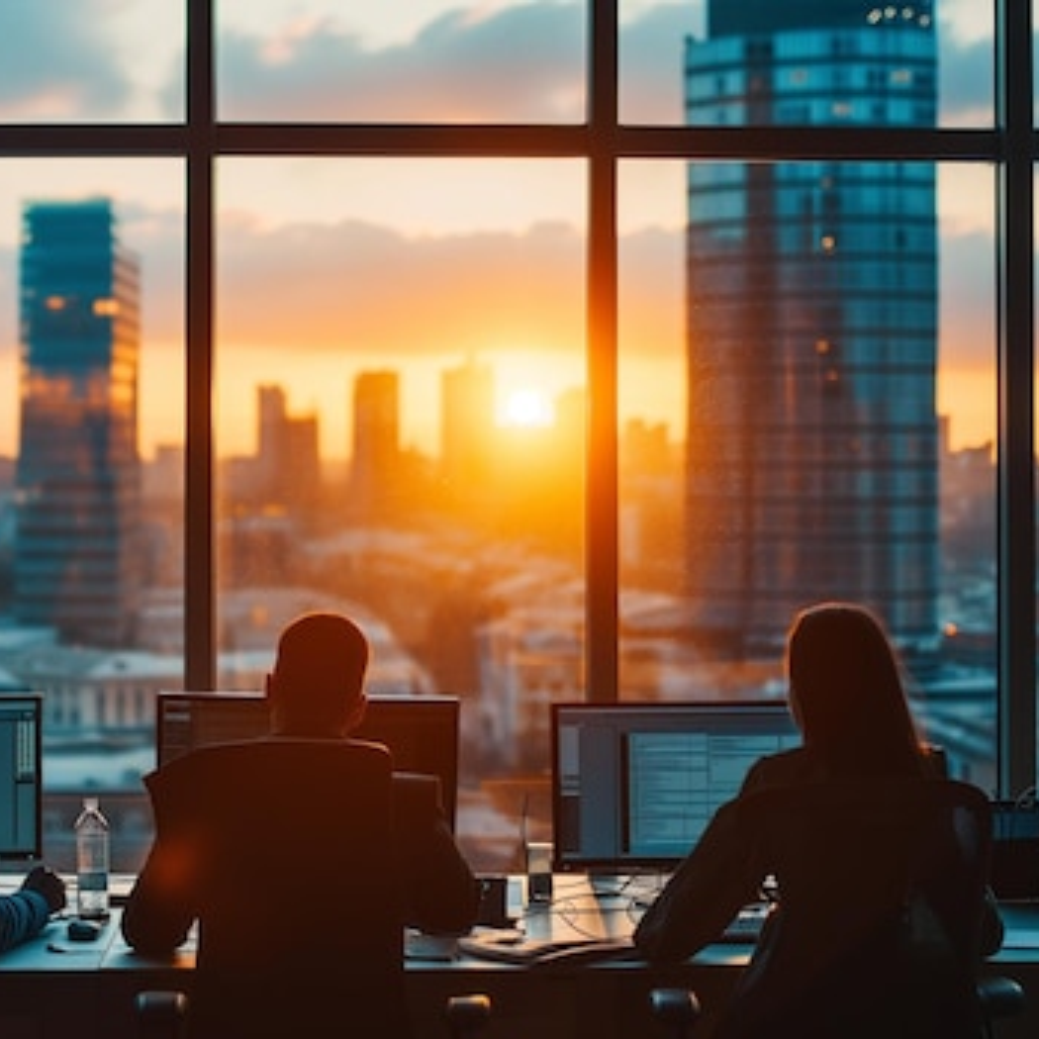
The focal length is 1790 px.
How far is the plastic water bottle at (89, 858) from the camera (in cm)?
425.4
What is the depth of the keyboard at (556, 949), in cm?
375.8
